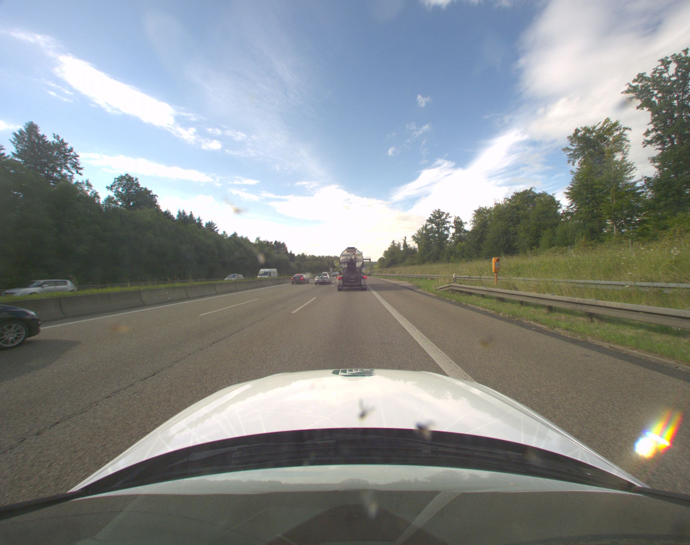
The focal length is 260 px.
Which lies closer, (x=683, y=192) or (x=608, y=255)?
(x=608, y=255)

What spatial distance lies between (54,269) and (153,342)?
36.1 m

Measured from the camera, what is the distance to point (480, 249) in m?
72.4

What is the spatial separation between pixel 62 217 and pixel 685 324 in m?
47.1

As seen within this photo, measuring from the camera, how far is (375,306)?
1120cm

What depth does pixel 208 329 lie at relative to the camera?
7.23 meters

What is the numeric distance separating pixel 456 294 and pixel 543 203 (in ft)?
161

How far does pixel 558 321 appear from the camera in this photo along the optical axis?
6646 mm

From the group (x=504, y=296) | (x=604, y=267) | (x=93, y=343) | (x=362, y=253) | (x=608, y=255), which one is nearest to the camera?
(x=93, y=343)

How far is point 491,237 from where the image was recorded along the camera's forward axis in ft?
205

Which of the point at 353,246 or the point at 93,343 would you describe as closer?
the point at 93,343

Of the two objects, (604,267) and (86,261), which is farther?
(86,261)

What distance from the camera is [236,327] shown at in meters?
7.35

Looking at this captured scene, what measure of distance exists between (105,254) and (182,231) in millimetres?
19361

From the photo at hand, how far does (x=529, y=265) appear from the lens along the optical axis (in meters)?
19.1

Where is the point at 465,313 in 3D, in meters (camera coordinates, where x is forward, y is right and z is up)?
(9.15, 4.09, -1.47)

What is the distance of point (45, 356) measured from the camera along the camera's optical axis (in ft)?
16.4

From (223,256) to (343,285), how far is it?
53.4 m

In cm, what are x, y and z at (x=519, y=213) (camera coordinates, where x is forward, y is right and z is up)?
(6118, 4015, 1352)

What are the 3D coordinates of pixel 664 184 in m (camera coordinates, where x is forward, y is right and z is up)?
(34.87, 42.46, 11.48)

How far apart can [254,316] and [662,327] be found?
10.5 meters

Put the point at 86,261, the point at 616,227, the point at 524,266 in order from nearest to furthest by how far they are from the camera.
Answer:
the point at 524,266 < the point at 86,261 < the point at 616,227

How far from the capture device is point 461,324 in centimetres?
720
